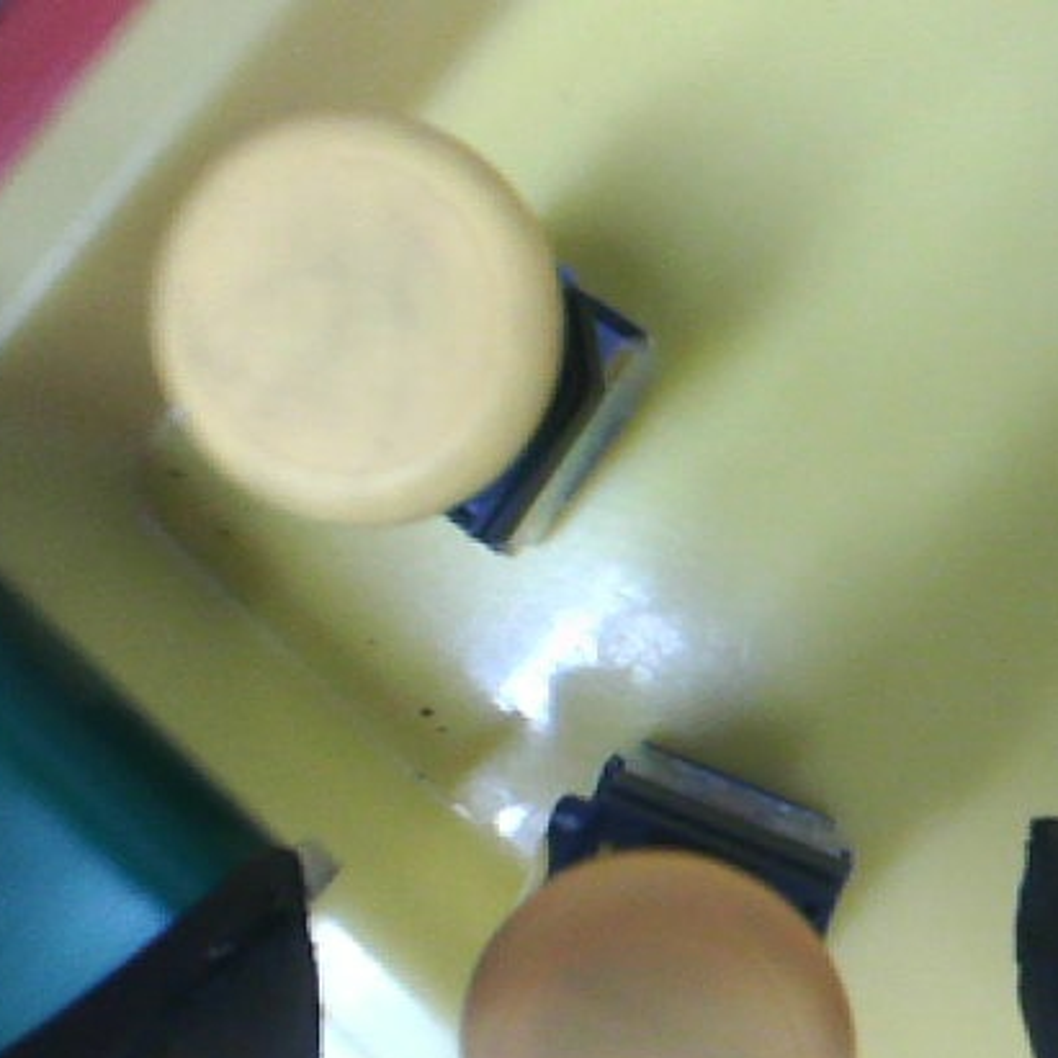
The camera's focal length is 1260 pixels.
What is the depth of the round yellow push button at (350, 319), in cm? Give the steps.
Physical span ≈ 3.9 cm
Endpoints: (153, 319), (562, 319)
Apparent span = 562 - 153 = 409 px
Depth = focal length × physical span / apparent span = 1260 × 3.9 / 409 = 12.0 cm
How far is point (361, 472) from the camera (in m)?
0.12
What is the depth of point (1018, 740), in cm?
19.0
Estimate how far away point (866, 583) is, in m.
0.19
